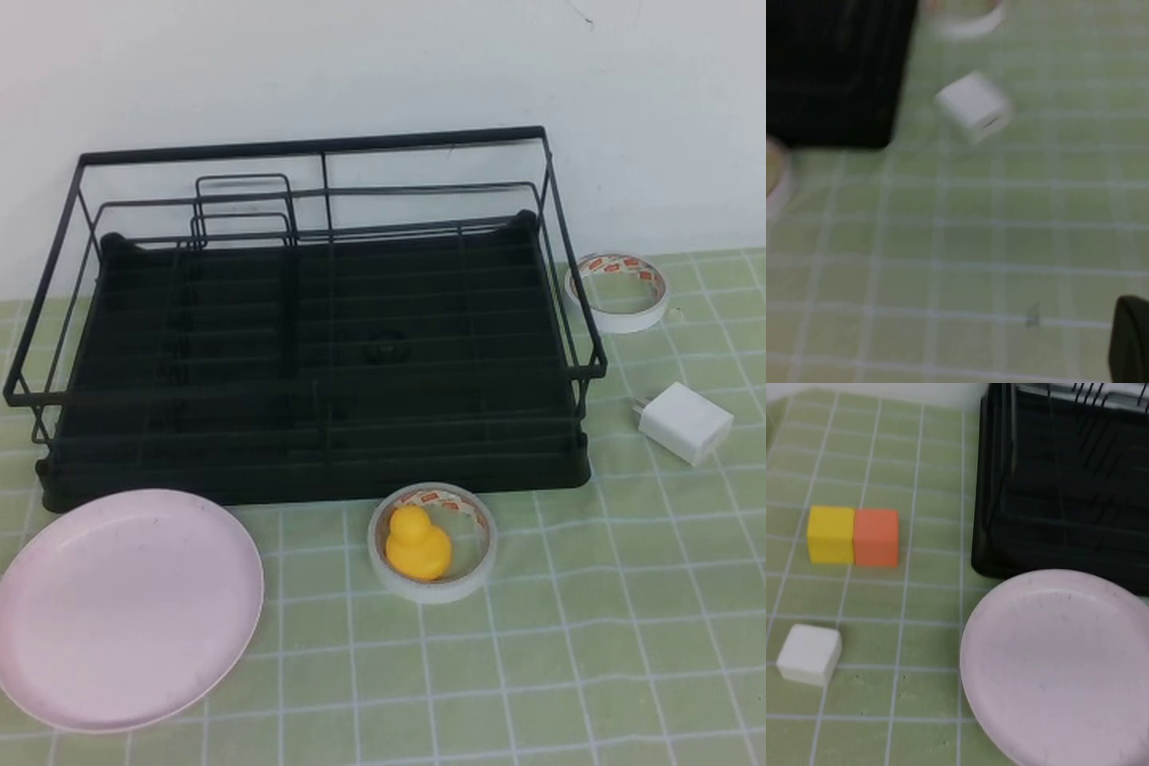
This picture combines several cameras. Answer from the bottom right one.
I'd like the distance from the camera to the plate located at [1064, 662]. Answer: Estimated at 40.7 cm.
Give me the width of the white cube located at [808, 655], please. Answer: Best guess: 4.1 cm.
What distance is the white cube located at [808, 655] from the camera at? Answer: I'd say 34.3 cm.
